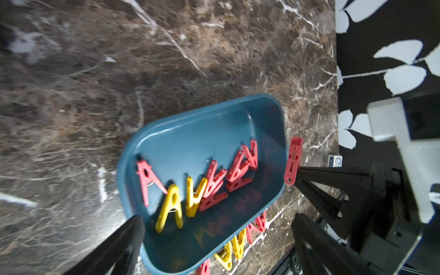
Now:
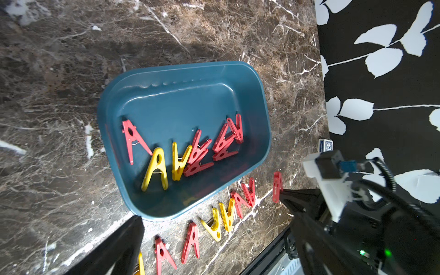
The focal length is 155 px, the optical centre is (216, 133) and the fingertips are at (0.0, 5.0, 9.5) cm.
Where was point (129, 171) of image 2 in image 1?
[144, 212]
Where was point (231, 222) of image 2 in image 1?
[242, 250]
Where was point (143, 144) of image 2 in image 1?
[158, 183]
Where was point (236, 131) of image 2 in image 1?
[251, 158]
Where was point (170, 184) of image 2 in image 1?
[184, 222]
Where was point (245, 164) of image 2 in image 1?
[261, 197]
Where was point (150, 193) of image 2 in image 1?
[164, 234]
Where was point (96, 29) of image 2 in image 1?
[110, 61]
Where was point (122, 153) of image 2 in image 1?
[137, 195]
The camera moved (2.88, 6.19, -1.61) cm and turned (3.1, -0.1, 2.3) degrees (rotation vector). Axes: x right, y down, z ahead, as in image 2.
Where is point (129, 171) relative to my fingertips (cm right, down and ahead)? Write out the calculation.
Same point in image 1: (144, 212)
Lens distortion: small
Corrected for the turn = (144, 212) rotated by (-3.1, 0.1, -2.3) degrees = (146, 226)
Disparity in y = 226 - 171 = 55 px
Pixels from centre = 226 - 133 = 93 px
Depth = (focal length · move down - pixels from centre · move ahead) / disparity = (155 · 6.19 - 93 · (-1.61)) / 55 = (959.45 - (-149.73)) / 55 = 1109.18 / 55 = 20.2 cm
Right of the camera ≈ -11.3 cm
Down from the camera ≈ 4.7 cm
From the fingertips = (right, down, depth) - fingertips = (-11.3, 4.7, 20.2) - (0.0, 5.0, 9.5) = (-11.3, -0.3, 10.7) cm
Between the fingers? no
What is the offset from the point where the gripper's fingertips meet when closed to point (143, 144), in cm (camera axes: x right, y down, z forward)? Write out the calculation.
Same point in image 1: (158, 183)
Lens distortion: small
Corrected for the turn = (158, 183) rotated by (-3.1, 0.1, -2.3) degrees = (159, 195)
Disparity in y = 195 - 144 = 51 px
Pixels from centre = 195 - 133 = 62 px
Depth = (focal length · move down - pixels from centre · move ahead) / disparity = (155 · 6.19 - 62 · (-1.61)) / 51 = (959.45 - (-99.82)) / 51 = 1059.27 / 51 = 20.8 cm
Right of the camera = (x - centre x) · depth / focal length = (143 - 216) · 20.8 / 155 = -9.8 cm
Down from the camera = (y - centre y) · depth / focal length = (144 - 133) · 20.8 / 155 = 1.5 cm
From the fingertips = (right, down, depth) - fingertips = (-9.8, 1.5, 20.8) - (0.0, 5.0, 9.5) = (-9.8, -3.5, 11.3) cm
Between the fingers? no
